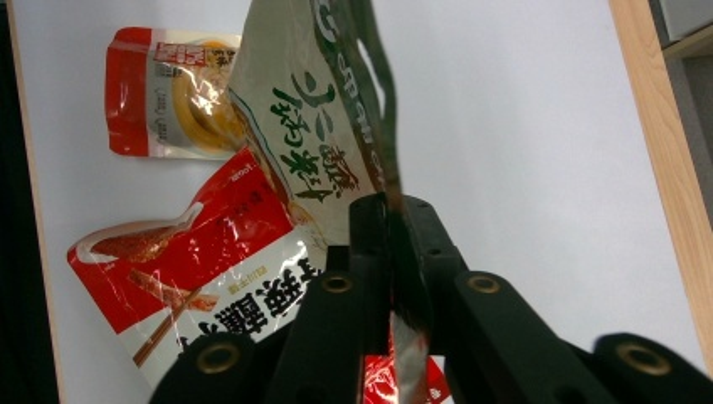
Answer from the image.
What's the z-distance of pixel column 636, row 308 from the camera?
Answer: About 32.3 centimetres
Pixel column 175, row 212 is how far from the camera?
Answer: About 23.8 centimetres
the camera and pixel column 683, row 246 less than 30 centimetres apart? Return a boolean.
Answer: False
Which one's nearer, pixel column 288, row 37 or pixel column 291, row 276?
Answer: Pixel column 288, row 37
